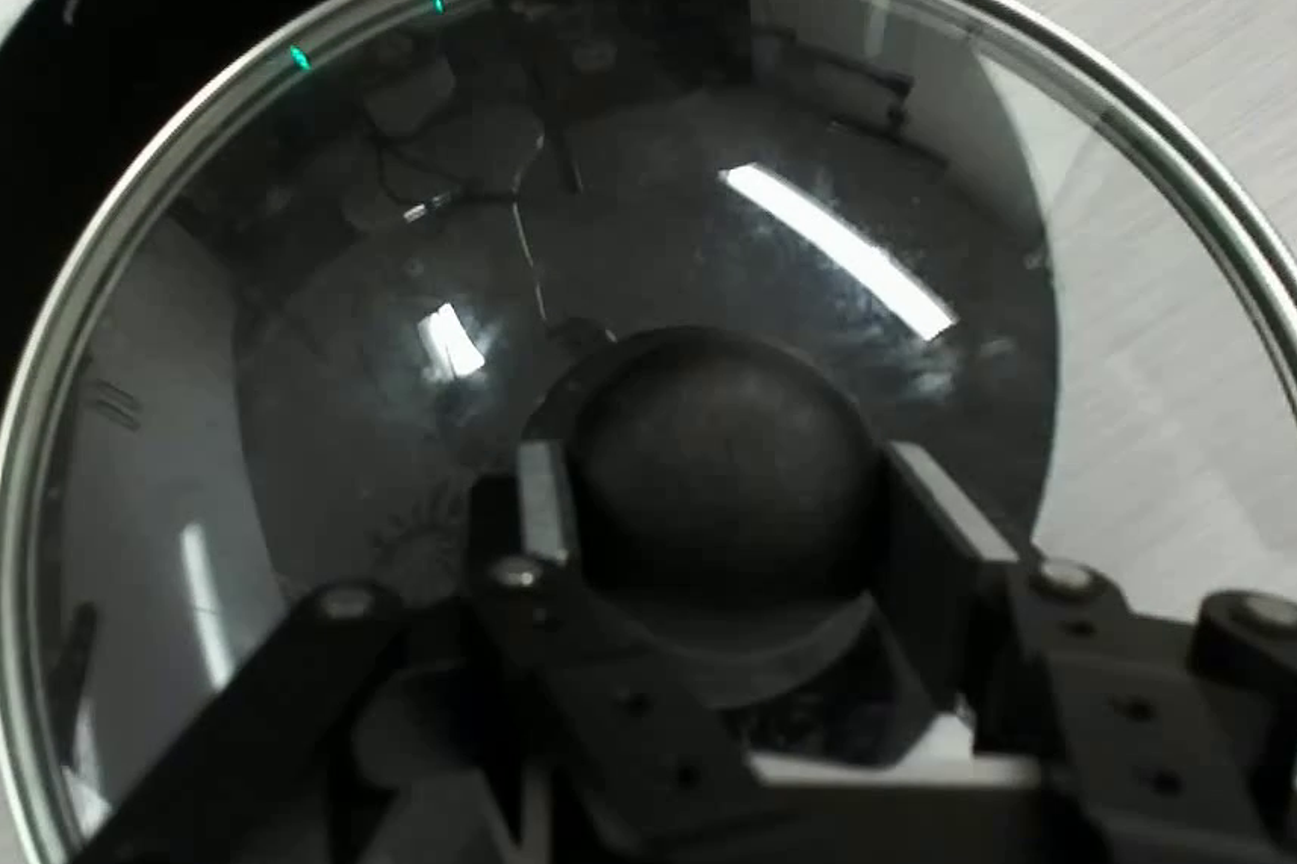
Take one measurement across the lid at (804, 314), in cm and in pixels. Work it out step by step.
True span ≈ 23.1 cm
Endpoints: (4, 448), (1273, 237)
Apparent span = √((1273 - 4)² + (448 - 237)²) = 1286 px
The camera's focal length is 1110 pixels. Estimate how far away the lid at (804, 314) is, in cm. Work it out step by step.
Depth = focal length × true span / apparent span = 1110 × 23.1 / 1286 = 19.9 cm
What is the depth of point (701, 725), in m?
0.094
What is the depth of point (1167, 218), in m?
0.216
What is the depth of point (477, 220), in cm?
21.6
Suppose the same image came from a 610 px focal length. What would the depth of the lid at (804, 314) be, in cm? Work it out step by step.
Depth = focal length × true span / apparent span = 610 × 23.1 / 1286 = 11.0 cm
